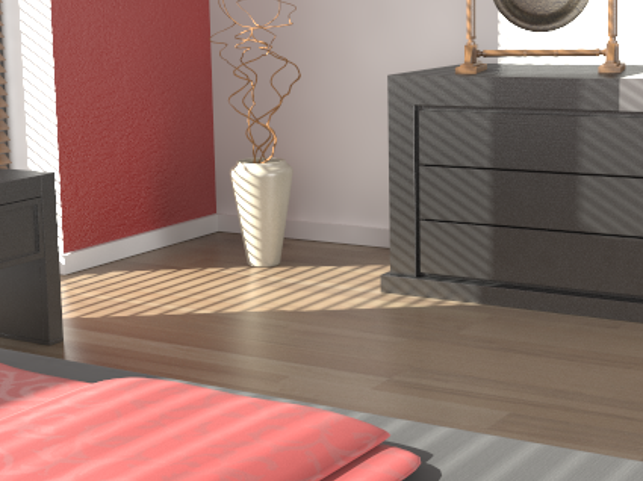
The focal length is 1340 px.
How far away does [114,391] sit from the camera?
66.4 inches

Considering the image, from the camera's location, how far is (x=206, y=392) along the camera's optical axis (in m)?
1.68

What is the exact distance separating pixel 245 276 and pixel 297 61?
0.85 metres

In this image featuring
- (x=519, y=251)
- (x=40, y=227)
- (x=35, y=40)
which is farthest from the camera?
(x=35, y=40)

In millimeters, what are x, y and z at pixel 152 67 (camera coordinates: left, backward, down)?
(557, -4373, -569)

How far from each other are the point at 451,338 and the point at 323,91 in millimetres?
1400

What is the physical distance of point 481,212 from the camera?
359 centimetres

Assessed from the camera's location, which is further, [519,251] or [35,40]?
[35,40]

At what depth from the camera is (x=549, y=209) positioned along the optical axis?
348 centimetres

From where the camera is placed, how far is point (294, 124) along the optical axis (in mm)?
4513

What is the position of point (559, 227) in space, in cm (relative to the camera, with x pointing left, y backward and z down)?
(-61, -348, -3)

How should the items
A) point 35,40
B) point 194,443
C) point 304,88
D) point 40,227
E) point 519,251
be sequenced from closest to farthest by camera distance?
point 194,443 → point 40,227 → point 519,251 → point 35,40 → point 304,88

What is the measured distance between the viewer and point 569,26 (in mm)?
3951

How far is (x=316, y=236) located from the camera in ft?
14.8

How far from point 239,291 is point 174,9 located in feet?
3.75

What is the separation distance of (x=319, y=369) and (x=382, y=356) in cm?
18

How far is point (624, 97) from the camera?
3.33m

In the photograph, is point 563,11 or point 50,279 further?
point 563,11

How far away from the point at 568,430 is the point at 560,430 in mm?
14

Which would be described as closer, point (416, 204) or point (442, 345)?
point (442, 345)

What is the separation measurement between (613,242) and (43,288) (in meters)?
1.42

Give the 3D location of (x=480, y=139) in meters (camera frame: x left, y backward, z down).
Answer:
(-0.42, -3.55, -0.27)

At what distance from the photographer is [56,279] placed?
3271 millimetres
